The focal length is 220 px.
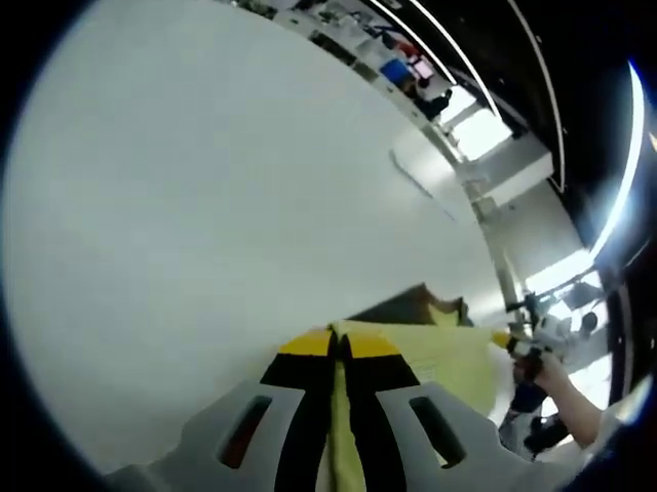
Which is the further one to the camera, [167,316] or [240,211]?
[240,211]

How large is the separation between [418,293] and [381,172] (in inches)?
7.10

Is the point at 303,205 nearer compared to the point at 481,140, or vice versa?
the point at 303,205

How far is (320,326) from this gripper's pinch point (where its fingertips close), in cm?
1.1

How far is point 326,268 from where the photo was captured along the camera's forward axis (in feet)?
0.52

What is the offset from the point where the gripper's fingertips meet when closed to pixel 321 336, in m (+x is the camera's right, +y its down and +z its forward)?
(-0.006, -0.001, -0.019)

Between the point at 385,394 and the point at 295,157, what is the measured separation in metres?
0.19

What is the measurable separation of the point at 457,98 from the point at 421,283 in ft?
27.74

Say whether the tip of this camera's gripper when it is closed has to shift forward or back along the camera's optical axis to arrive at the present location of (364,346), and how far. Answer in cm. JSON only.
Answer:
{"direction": "back", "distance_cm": 2.9}

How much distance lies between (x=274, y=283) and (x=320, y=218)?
7.1 centimetres

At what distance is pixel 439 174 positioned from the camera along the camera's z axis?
25.82 inches

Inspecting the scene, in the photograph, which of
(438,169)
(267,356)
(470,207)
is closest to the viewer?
(267,356)

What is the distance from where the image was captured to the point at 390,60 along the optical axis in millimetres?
1608

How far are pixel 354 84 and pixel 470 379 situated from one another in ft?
2.40

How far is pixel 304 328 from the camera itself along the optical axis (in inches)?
4.86

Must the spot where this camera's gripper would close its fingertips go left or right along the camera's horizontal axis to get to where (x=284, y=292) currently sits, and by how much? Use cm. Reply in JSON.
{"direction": "left", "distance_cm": 2.9}

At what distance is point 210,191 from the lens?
0.390 feet

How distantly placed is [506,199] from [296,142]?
480.1cm

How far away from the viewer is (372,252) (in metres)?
0.20

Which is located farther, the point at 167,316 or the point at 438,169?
the point at 438,169

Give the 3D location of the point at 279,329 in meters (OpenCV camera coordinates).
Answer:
(-0.032, 0.050, 0.113)

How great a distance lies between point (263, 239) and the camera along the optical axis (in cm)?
13.2

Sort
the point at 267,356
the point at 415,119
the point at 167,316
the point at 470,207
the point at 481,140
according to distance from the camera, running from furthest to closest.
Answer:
the point at 481,140 > the point at 415,119 > the point at 470,207 > the point at 267,356 > the point at 167,316

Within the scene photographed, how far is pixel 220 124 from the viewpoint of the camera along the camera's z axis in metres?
0.14

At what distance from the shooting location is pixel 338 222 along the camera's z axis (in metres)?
0.19

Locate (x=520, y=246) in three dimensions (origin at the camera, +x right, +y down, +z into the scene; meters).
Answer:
(4.087, 0.115, 3.572)

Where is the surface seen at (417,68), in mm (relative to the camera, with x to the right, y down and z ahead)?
(1803, -3912, 3505)
